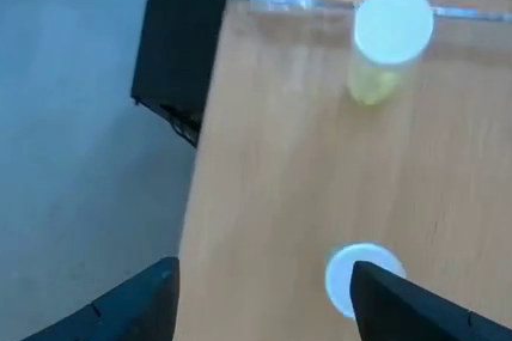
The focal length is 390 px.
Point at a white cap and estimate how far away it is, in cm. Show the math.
Location: (394, 13)
Edges: (354, 28), (432, 28)
Apparent size = 432 - 354 = 78 px
True size: about 2.6 cm
Distance from the camera = focal length * true size / apparent size = 390 * 2.6 / 78 = 13.0 cm
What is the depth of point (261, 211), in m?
0.203
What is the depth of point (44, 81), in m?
1.338
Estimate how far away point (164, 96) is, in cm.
74.1
